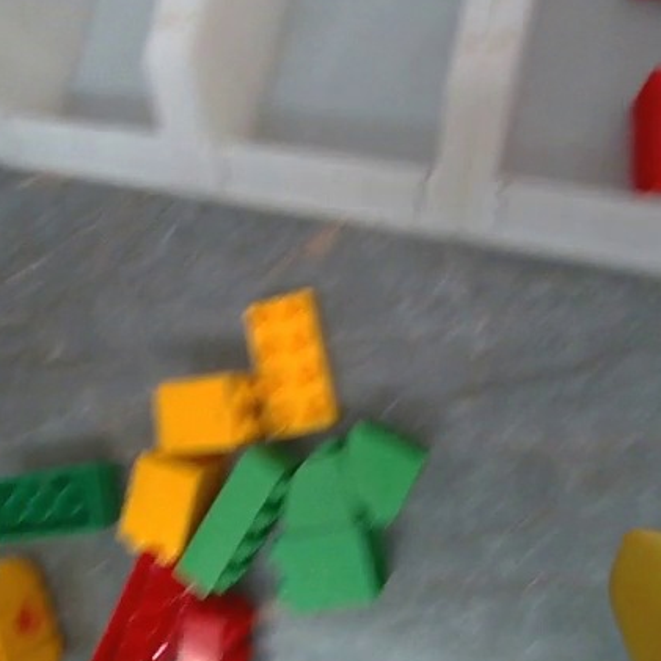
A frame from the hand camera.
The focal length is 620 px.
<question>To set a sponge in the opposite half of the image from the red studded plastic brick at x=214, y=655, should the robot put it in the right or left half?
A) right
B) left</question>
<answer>A)</answer>
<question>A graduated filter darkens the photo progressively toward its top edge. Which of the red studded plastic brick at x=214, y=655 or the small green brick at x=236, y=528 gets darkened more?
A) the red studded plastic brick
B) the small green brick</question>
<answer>B)</answer>
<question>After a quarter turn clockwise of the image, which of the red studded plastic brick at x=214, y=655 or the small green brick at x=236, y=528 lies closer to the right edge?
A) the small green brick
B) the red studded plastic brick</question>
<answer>A)</answer>
